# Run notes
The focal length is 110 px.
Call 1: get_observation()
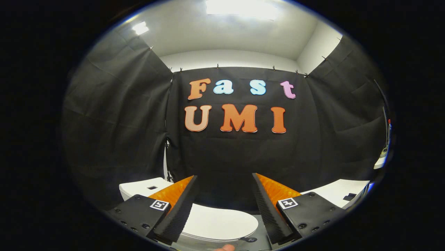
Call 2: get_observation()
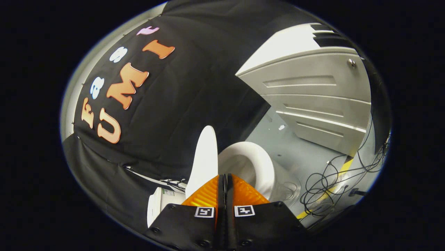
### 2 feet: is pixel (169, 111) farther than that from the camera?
Yes

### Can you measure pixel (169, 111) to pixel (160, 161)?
Pixel (169, 111) and pixel (160, 161) are 1.9 feet apart.

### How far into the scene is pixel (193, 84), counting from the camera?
Pixel (193, 84) is at a depth of 2.8 feet.

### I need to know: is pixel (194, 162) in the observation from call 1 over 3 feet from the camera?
Yes

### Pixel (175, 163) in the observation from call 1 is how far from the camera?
The distance from the camera to pixel (175, 163) in the observation from call 1 comes out to 4.2 feet.

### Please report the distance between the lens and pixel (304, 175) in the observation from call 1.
Measured from the camera, pixel (304, 175) in the observation from call 1 is 3.2 feet away.

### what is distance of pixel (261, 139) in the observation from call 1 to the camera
Pixel (261, 139) in the observation from call 1 has a depth from the camera of 3.7 feet.

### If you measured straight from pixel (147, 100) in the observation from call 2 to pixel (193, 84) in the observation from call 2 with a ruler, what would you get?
From pixel (147, 100) in the observation from call 2 to pixel (193, 84) in the observation from call 2 it is 1.4 feet.

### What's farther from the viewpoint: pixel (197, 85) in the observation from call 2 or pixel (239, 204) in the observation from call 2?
Comparing pixel (197, 85) in the observation from call 2 with pixel (239, 204) in the observation from call 2, the object at greater depth is pixel (197, 85) in the observation from call 2.

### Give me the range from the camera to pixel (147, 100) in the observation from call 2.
The distance from the camera to pixel (147, 100) in the observation from call 2 is 2.4 feet.

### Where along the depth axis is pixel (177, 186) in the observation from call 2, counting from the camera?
The distance between the lens and pixel (177, 186) in the observation from call 2 is 4.0 feet.

